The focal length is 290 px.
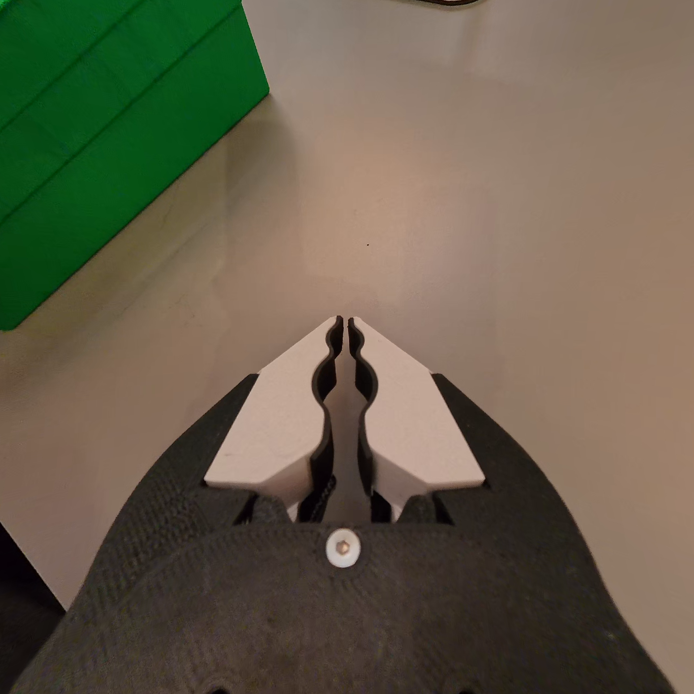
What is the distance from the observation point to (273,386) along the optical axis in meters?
0.09

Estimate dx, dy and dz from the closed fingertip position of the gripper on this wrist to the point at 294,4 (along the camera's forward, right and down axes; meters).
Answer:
(0.085, -0.043, -0.264)

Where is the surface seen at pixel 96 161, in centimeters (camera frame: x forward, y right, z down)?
(17.7, -15.2, -11.3)

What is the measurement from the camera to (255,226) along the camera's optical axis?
0.20m

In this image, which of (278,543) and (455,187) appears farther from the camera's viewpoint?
(455,187)

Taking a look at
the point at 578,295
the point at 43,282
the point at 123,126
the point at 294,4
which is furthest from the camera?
the point at 294,4

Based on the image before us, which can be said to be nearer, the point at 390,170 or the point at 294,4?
the point at 390,170

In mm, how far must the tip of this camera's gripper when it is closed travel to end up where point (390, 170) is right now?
107

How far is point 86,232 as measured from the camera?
202 mm

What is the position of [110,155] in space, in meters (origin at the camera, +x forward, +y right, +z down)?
(0.180, -0.146, -0.118)

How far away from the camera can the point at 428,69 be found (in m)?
0.20

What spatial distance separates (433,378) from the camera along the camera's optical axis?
9.4 cm

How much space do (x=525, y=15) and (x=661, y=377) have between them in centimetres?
24.1

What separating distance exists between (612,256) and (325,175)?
17.2cm

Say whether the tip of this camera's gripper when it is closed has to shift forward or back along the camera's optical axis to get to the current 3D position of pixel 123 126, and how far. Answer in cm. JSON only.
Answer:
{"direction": "forward", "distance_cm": 2.1}

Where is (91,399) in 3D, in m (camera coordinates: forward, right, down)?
(0.191, -0.167, 0.035)

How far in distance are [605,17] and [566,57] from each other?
0.04 metres

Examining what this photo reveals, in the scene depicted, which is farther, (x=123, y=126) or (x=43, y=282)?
(x=43, y=282)

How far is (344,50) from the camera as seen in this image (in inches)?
8.51

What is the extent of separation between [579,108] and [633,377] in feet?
0.52

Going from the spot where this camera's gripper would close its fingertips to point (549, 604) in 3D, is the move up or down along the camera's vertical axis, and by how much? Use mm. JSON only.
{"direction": "down", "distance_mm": 53}

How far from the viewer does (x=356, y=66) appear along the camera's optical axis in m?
0.21

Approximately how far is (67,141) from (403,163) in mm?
193

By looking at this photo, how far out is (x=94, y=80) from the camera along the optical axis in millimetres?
152

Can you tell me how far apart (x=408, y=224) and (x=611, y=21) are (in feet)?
0.58

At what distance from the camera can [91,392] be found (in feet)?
0.63

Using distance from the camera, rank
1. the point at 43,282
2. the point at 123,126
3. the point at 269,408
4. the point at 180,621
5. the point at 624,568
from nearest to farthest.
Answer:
the point at 180,621, the point at 269,408, the point at 624,568, the point at 123,126, the point at 43,282
